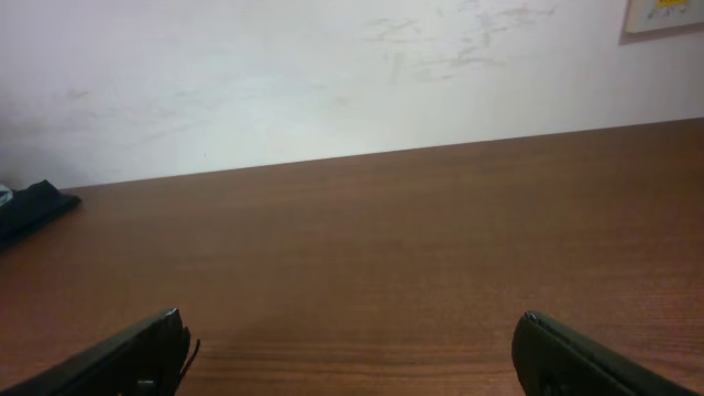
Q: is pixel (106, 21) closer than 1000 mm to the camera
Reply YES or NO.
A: YES
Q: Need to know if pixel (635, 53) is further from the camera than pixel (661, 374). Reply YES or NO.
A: YES
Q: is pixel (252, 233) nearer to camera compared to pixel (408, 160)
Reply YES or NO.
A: YES
